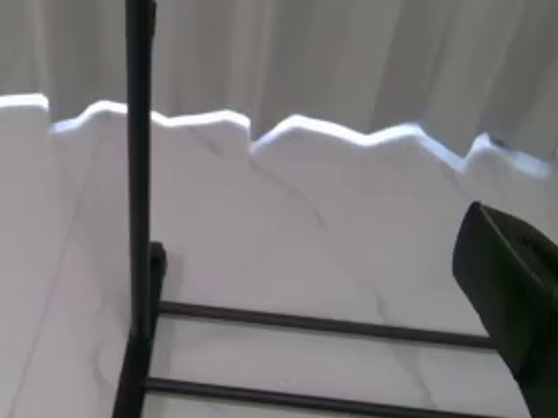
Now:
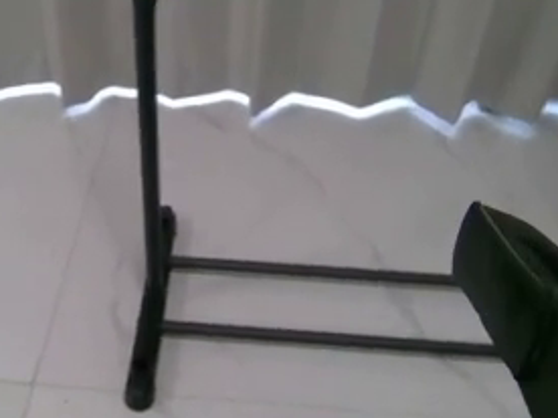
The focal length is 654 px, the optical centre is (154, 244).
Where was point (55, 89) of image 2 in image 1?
[43, 101]
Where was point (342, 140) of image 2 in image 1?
[347, 171]
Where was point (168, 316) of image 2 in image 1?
[154, 370]
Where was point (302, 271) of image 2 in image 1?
[301, 322]
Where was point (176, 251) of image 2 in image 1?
[166, 295]
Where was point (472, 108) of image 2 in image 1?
[483, 140]
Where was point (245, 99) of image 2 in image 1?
[245, 121]
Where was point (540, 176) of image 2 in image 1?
[556, 220]
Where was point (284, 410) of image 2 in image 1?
out of view
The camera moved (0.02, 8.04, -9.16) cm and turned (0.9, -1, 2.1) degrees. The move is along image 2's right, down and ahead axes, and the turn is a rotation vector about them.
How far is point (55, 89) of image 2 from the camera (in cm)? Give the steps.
Same point in image 1: (43, 101)
Lens distortion: small
With the camera's turn undone = (43, 101) rotated by (-0.9, 1, -2.1) degrees = (50, 116)
Disparity in y = 116 - 89 = 27 px
Pixels from centre = 116 - 244 = -128 px
Depth = (focal length · move down - pixels from centre · move ahead) / disparity = (654 · 8.04 - (-128) · (-9.16)) / 27 = (5258.16 - 1172.48) / 27 = 4085.68 / 27 = 151.3 cm
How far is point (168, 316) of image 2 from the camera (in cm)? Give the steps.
Same point in image 1: (154, 370)
Lens distortion: small
With the camera's turn undone = (154, 370) rotated by (-0.9, 1, -2.1) degrees = (170, 380)
Disparity in y = 380 - 316 = 64 px
Pixels from centre = 380 - 244 = 136 px
Depth = (focal length · move down - pixels from centre · move ahead) / disparity = (654 · 8.04 - 136 · (-9.16)) / 64 = (5258.16 - (-1245.76)) / 64 = 6503.92 / 64 = 101.6 cm
